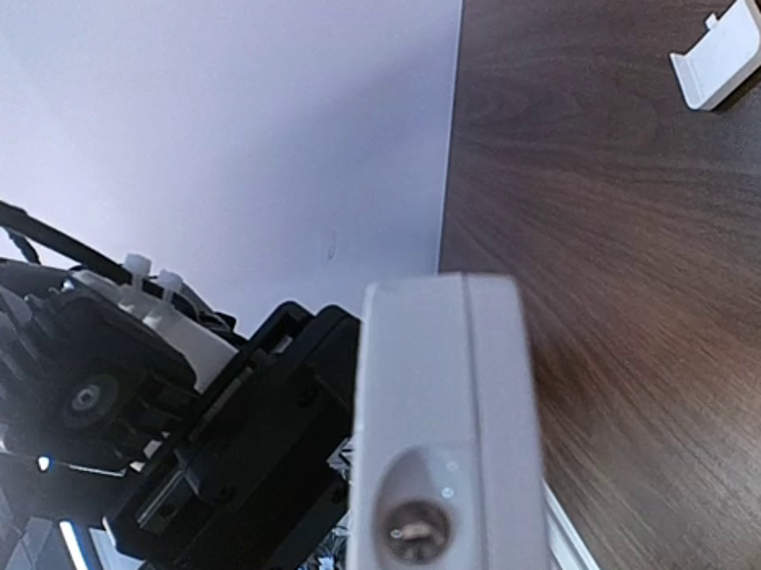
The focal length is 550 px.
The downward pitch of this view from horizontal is 8 degrees.
